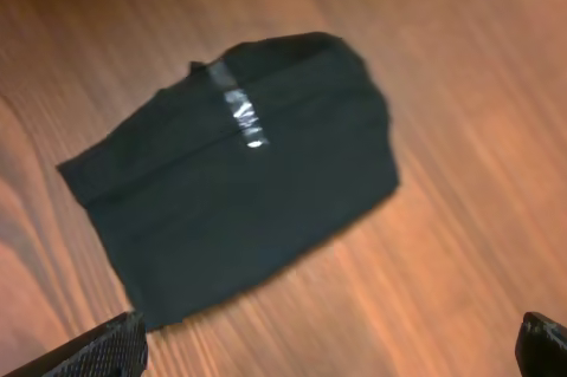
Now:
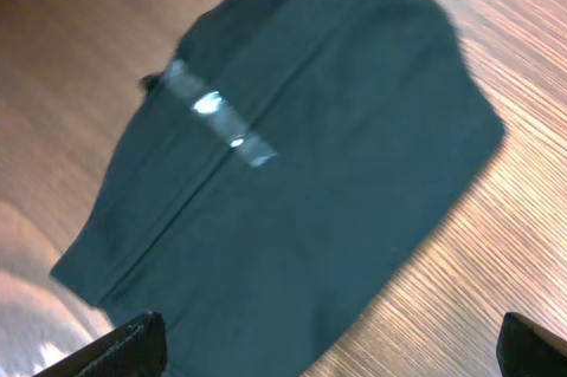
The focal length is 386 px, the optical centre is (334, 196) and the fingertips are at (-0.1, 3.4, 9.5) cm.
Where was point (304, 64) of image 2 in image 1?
[303, 99]
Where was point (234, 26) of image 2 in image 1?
[266, 59]
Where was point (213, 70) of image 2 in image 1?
[246, 78]
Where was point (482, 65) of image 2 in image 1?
[397, 143]
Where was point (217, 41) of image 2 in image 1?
[251, 63]
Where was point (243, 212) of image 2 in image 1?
[230, 173]
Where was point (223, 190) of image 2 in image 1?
[223, 154]
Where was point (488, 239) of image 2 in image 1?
[370, 248]
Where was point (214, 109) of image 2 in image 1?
[238, 100]
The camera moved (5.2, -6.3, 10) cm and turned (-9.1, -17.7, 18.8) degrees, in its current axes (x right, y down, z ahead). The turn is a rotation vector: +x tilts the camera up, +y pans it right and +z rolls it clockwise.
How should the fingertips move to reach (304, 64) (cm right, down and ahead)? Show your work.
In image 1: (303, 99)
Lens distortion: small
Corrected for the turn = (303, 99) rotated by (9.1, 17.7, -18.8) degrees = (381, 26)
Disparity in x = 381 - 304 = 77 px
Pixels from centre = 381 - 334 = 47 px
Depth = (focal length * move right - pixels from centre * move ahead) / disparity = (386 * 5.2 - 47 * 10) / 77 = (2007.2 - 470) / 77 = 1537.2 / 77 = 20.0 cm
Right of the camera = (x - centre x) * depth / focal length = (304 - 334) * 20.0 / 386 = -1.6 cm
Down from the camera = (y - centre y) * depth / focal length = (64 - 196) * 20.0 / 386 = -6.8 cm
From the fingertips = (right, down, depth) - fingertips = (-1.6, -6.8, 20.0) - (-0.1, 3.4, 9.5) = (-1.5, -10.2, 10.5) cm
Would the fingertips close on that exact spot? no
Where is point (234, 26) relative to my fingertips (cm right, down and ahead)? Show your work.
In image 1: (266, 59)
Lens distortion: small
Corrected for the turn = (266, 59) rotated by (9.1, 17.7, -18.8) degrees = (331, 2)
Disparity in x = 331 - 234 = 97 px
Pixels from centre = 331 - 334 = -3 px
Depth = (focal length * move right - pixels from centre * move ahead) / disparity = (386 * 5.2 - (-3) * 10) / 97 = (2007.2 - (-30)) / 97 = 2037.2 / 97 = 21.0 cm
Right of the camera ~ -5.5 cm
Down from the camera ~ -9.4 cm
From the fingertips = (right, down, depth) - fingertips = (-5.5, -9.4, 21.0) - (-0.1, 3.4, 9.5) = (-5.4, -12.8, 11.5) cm
Would the fingertips close on that exact spot? no
